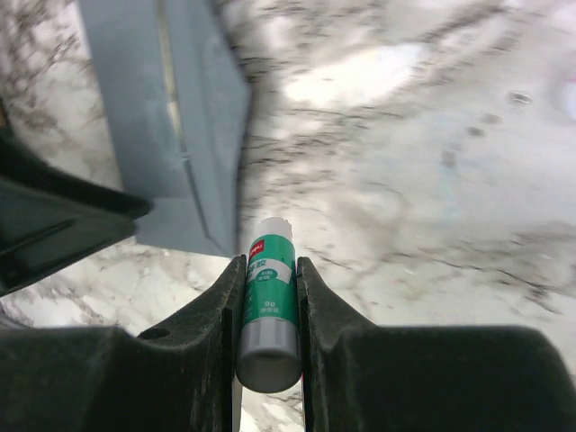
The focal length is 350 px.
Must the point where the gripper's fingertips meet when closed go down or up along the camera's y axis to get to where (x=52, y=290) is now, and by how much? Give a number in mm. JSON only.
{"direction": "down", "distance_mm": 76}

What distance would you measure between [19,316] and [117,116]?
1.617 ft

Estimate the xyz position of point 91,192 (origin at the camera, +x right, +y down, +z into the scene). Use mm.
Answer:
(-149, -20, 261)

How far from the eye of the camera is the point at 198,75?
0.23 metres

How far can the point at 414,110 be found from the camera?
0.16 meters

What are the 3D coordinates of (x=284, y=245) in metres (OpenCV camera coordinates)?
(-0.002, 0.011, 0.141)

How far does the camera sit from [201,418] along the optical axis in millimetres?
67

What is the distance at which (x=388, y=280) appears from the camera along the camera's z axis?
19.7cm

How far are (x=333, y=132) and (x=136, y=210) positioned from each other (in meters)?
0.17

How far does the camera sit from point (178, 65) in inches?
9.09

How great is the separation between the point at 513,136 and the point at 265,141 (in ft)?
0.42

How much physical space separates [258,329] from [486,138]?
126mm

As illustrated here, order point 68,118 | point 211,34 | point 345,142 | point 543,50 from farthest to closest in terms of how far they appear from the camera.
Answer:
point 68,118 > point 211,34 > point 345,142 > point 543,50

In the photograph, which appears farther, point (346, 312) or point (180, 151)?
point (180, 151)

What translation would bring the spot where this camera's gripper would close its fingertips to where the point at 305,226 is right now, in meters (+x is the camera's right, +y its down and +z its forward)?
(0.015, -0.015, 0.067)

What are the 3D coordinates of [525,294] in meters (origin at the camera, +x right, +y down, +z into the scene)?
(0.109, 0.035, 0.162)

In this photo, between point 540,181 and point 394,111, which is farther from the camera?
point 394,111

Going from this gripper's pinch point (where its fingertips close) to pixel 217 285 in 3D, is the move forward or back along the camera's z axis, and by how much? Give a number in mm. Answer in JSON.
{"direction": "back", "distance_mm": 38}

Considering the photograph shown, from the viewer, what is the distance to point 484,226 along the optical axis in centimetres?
16.3

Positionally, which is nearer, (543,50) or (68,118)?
(543,50)

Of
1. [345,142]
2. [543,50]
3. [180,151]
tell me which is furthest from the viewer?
[180,151]

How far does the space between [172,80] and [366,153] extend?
144mm

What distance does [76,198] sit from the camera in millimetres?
255

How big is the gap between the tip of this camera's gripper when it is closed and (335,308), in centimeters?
6.2

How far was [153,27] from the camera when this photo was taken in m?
0.23

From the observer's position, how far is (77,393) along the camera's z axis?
3.5 cm

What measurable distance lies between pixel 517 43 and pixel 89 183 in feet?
0.90
